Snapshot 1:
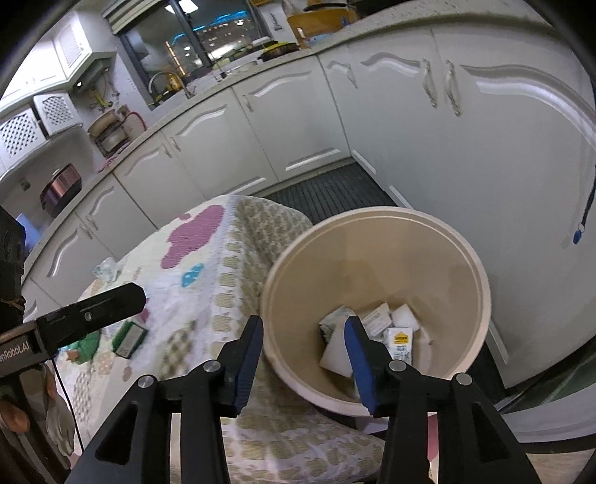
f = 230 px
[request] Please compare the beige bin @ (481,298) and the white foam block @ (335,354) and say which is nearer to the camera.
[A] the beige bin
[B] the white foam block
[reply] A
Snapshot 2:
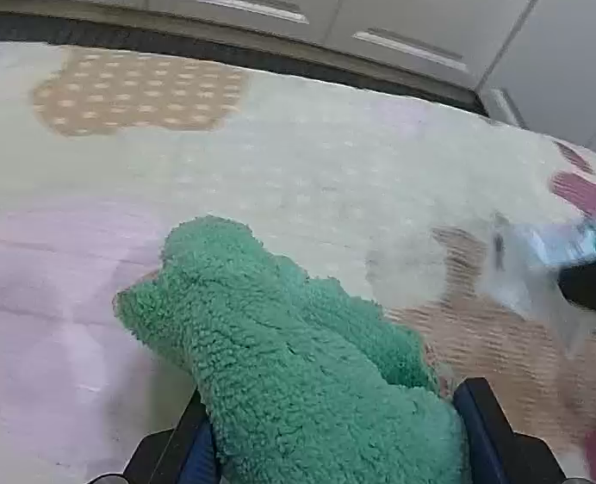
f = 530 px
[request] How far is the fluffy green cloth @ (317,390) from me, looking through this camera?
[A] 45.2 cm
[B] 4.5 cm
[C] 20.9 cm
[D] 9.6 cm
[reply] D
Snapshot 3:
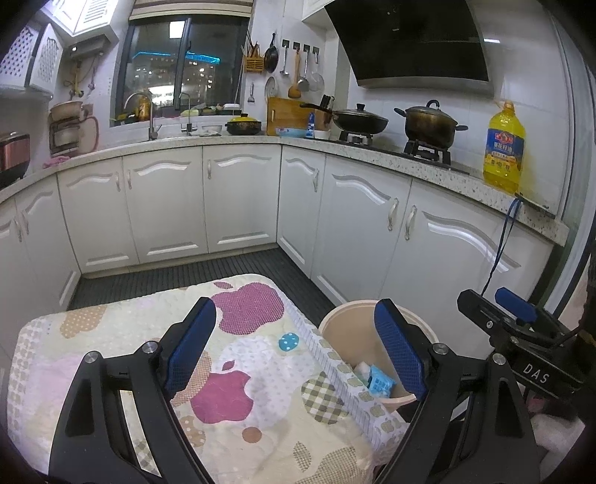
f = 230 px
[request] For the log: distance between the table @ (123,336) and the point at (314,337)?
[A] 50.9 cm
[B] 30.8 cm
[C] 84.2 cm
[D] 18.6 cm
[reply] B
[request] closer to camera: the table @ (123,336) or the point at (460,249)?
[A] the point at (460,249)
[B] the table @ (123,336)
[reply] B
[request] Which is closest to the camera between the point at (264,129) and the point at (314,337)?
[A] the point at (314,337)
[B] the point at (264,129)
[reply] A
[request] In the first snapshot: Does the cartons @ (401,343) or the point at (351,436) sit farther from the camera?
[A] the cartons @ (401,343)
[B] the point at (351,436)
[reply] A
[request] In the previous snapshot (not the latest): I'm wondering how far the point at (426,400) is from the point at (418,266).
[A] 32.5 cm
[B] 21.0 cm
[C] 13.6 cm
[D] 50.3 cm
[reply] C
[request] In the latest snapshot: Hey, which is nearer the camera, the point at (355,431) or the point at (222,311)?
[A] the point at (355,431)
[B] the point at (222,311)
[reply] A
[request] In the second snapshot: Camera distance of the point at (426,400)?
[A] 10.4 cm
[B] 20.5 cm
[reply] A
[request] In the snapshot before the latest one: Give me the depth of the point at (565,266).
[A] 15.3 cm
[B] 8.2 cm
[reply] A
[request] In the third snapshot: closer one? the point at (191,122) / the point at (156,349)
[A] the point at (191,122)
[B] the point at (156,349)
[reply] B
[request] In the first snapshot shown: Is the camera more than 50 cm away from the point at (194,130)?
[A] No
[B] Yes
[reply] B
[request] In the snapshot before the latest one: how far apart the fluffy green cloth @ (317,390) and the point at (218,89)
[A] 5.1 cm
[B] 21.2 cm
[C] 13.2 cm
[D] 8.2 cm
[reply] B
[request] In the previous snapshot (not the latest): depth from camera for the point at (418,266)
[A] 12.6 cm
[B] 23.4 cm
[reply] B
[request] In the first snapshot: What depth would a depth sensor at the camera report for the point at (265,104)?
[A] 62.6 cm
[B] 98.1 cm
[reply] B
